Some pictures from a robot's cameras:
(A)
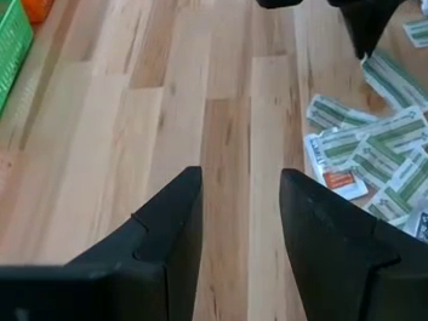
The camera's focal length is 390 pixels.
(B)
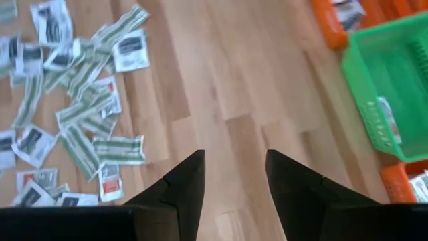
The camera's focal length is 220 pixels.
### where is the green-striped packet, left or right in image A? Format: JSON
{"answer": "right"}

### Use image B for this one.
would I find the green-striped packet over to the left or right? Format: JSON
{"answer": "left"}

